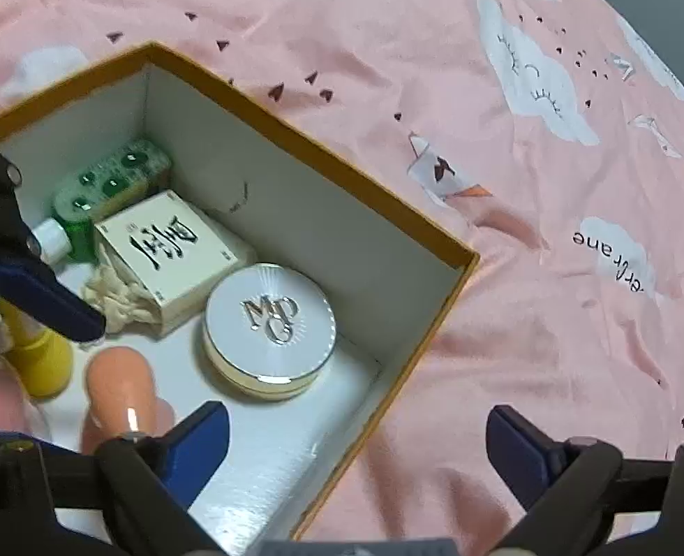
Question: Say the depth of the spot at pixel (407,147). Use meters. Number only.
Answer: 0.398

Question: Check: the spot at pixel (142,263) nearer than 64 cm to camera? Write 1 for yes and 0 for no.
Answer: 1

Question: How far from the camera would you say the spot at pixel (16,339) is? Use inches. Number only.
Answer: 7.9

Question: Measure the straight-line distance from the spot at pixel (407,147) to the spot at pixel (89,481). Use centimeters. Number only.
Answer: 35.7

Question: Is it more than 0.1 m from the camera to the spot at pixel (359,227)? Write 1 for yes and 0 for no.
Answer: 1

